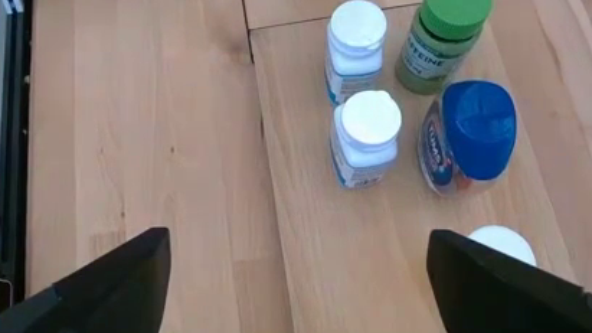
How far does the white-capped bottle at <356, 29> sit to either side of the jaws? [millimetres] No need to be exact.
right: 62
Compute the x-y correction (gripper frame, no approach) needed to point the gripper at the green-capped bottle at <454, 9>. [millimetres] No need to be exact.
right: 125; up: 48
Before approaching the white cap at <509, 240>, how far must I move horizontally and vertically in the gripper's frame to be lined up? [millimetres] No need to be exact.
right: 151; down: 87
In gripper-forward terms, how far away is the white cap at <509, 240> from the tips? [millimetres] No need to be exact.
163
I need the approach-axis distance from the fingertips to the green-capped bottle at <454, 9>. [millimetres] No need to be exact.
237
